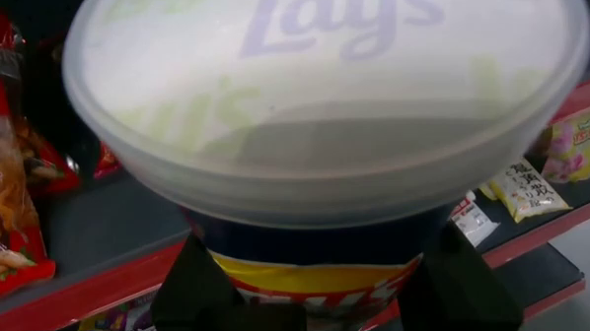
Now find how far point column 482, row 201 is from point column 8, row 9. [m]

0.968

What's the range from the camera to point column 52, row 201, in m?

0.434

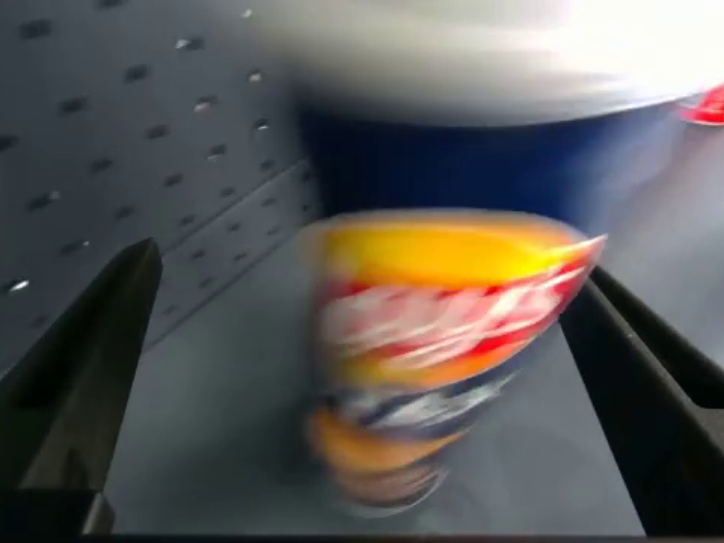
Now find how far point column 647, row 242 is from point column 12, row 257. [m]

0.326

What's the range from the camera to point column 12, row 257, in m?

0.177

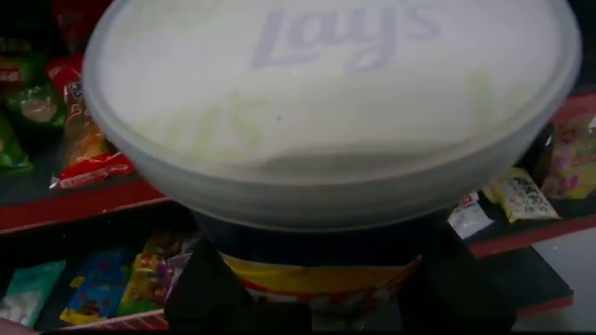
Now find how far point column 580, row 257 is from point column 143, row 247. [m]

1.695

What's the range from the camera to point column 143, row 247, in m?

0.886

